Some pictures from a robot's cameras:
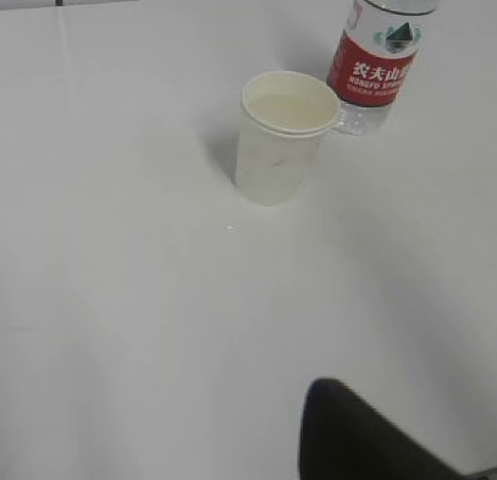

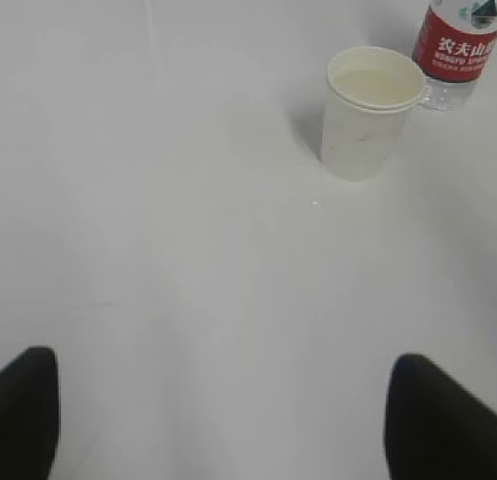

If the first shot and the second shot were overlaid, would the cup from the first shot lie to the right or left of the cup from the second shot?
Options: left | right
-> left
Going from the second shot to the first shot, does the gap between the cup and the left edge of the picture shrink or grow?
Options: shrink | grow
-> shrink
